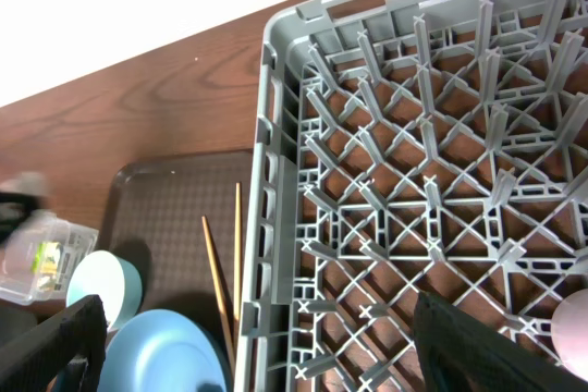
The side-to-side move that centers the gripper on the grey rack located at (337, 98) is 9.0 centimeters to the right.
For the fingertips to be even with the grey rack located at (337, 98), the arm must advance 37.9 centimeters.
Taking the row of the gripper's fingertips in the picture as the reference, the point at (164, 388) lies below it.
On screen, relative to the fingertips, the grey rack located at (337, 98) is higher.
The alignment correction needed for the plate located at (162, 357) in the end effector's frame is 13.1 centimeters to the left and 31.2 centimeters down.
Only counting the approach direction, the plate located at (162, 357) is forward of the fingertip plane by 25.5 centimeters.
